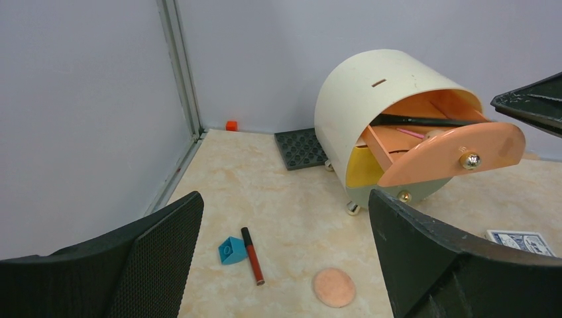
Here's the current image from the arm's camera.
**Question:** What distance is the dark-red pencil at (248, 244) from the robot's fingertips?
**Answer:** The fingertips are 35.3 centimeters from the dark-red pencil at (248, 244).

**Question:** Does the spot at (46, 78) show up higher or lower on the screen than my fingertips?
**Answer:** The spot at (46, 78) is higher in the shot.

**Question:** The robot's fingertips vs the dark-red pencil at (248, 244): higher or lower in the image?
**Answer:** The robot's fingertips are higher in the image.

